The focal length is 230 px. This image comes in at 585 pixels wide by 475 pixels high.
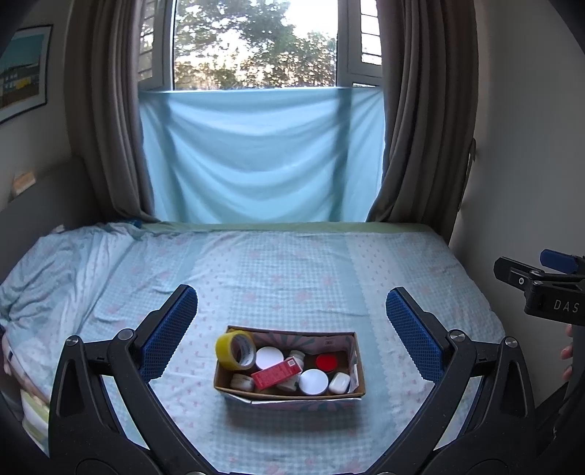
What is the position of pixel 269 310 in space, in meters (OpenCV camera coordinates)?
(-0.071, 0.261, 0.636)

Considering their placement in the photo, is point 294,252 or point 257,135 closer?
point 294,252

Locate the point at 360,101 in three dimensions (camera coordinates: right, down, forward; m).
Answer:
(0.324, -0.586, 0.930)

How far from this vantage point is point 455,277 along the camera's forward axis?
2.293 ft

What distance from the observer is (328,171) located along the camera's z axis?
3.689 feet

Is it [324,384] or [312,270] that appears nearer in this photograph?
[324,384]

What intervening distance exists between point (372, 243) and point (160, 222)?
105.8cm

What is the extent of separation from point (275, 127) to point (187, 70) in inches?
22.75

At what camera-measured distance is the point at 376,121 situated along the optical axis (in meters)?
0.980

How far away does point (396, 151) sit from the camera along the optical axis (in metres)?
0.851

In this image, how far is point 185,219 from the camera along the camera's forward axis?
4.130 feet

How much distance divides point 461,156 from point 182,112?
1377mm

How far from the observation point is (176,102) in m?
0.901

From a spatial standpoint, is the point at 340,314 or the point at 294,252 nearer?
the point at 340,314

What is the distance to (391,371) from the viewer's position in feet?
1.490

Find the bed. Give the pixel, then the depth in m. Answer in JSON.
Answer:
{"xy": [292, 263], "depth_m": 0.807}

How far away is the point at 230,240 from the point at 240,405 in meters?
0.652

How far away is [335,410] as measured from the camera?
1.240 feet
